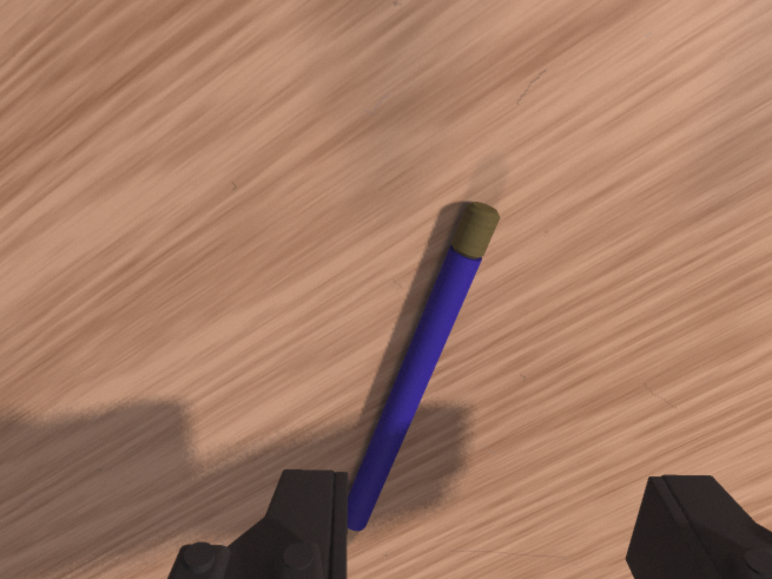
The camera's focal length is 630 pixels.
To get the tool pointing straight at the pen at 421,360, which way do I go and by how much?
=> left 1.1 centimeters, up 1.3 centimeters
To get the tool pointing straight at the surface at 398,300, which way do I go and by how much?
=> left 1.6 centimeters, up 2.5 centimeters
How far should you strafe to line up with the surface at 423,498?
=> left 0.7 centimeters
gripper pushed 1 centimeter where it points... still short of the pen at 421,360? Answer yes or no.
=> yes
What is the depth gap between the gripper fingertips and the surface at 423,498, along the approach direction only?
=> 3.9 centimeters
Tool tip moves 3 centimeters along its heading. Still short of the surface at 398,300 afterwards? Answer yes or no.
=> yes
